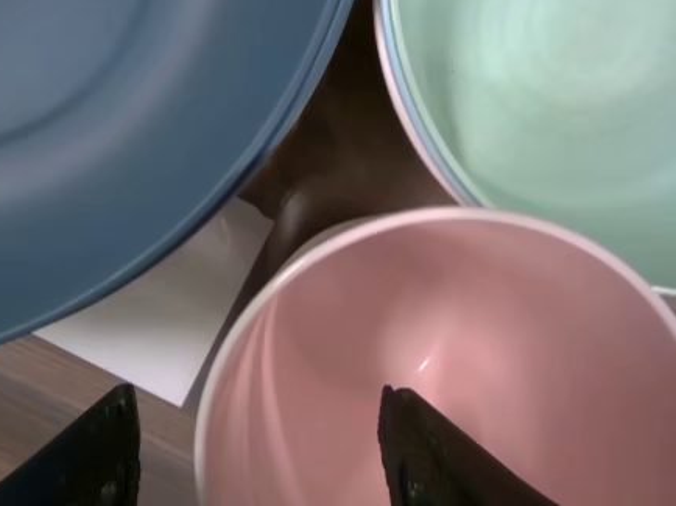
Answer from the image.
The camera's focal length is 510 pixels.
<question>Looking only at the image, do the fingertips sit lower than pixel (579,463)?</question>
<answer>No.</answer>
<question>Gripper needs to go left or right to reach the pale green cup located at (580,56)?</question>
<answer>Right.</answer>
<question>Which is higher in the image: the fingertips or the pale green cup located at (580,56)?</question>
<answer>The pale green cup located at (580,56).</answer>
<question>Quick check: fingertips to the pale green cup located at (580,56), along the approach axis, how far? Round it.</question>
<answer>0.07m.</answer>
